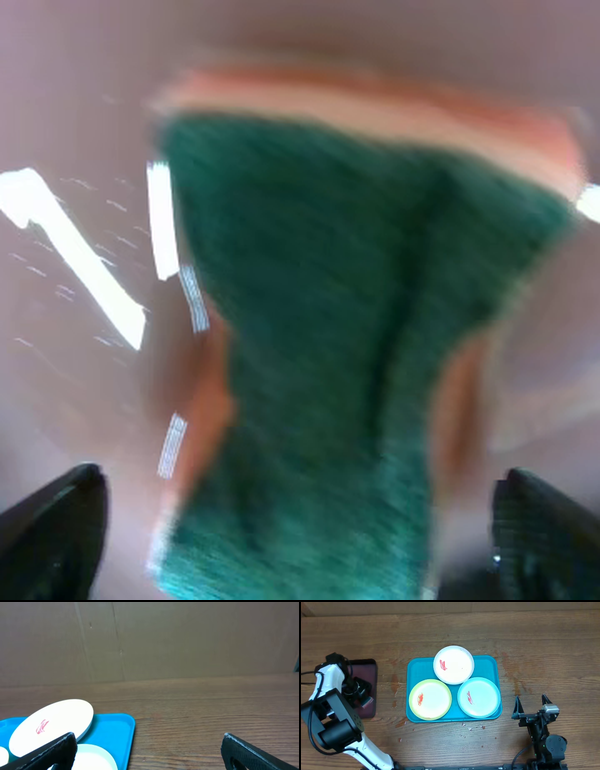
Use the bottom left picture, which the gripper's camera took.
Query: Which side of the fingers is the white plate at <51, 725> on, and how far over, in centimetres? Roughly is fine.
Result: 26 cm left, approximately.
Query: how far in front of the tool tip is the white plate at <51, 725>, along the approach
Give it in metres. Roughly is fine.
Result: Estimated 0.24 m.
